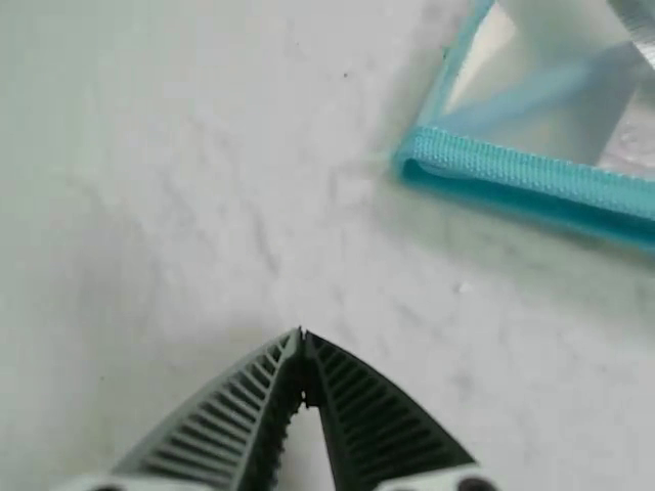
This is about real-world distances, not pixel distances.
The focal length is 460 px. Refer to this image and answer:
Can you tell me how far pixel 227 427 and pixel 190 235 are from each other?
0.381 feet

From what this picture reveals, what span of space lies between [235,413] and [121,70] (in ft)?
0.64

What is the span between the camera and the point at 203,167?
202 millimetres

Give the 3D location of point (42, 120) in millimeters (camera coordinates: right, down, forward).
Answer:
(-139, -62, 227)

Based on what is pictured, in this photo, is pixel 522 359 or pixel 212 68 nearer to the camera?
pixel 522 359

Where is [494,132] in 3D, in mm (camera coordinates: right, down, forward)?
(67, -46, 185)

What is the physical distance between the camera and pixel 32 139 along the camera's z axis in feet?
0.74

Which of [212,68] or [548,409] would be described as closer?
[548,409]

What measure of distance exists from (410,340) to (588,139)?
103 mm

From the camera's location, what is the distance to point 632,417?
0.14 m

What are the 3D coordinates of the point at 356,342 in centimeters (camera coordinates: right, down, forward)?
(1.1, 3.5, 16.8)

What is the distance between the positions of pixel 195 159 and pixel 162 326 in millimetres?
74

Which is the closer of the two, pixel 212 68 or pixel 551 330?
pixel 551 330

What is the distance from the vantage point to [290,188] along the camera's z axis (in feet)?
0.63

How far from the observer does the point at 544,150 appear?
180 millimetres

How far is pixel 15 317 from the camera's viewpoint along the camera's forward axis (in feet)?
0.65

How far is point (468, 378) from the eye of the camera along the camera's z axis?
158 millimetres

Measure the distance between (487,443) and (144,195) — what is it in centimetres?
16.6

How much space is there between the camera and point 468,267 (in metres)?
0.17

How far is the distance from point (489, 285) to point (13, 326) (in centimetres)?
19.6

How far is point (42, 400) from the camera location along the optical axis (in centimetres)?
18.9
